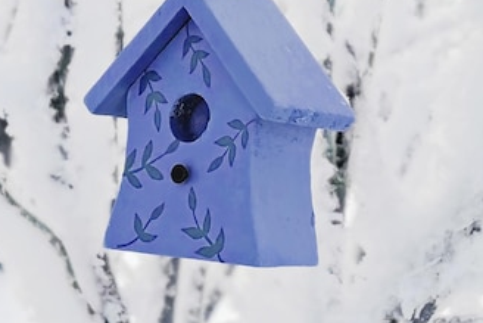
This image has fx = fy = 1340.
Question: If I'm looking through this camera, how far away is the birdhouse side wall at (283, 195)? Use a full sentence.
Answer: Seen from the camera, the birdhouse side wall at (283, 195) lies at a depth of 31.2 cm.

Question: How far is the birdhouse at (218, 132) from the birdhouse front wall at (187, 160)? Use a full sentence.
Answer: As the crow flies, the birdhouse at (218, 132) to the birdhouse front wall at (187, 160) is 1.1 cm.

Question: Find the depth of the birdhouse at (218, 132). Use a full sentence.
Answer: Judging by eye, the birdhouse at (218, 132) is 30.8 cm from the camera.

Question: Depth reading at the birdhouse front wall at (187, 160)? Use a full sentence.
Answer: The depth of the birdhouse front wall at (187, 160) is 31.3 cm.

